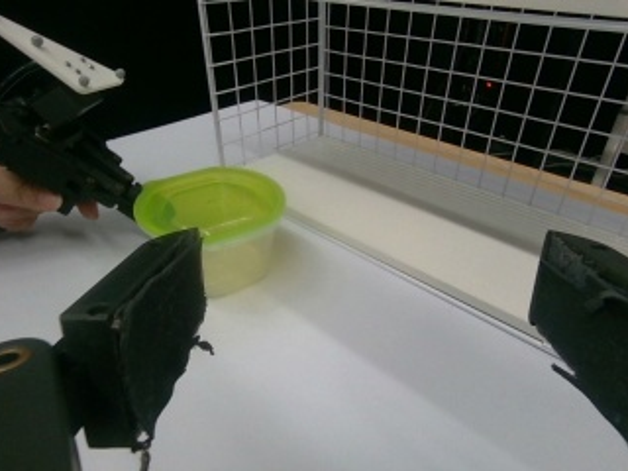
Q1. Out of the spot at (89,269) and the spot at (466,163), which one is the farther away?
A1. The spot at (466,163)

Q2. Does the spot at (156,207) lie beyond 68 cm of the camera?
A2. No

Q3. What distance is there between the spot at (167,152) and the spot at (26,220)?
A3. Around 20.5 cm

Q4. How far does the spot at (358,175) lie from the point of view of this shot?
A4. Around 44.8 cm

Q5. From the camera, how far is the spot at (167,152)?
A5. Around 53.1 cm

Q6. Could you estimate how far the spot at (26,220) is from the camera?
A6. Around 35.6 cm

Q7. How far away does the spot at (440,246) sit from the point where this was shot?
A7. Around 34.4 cm

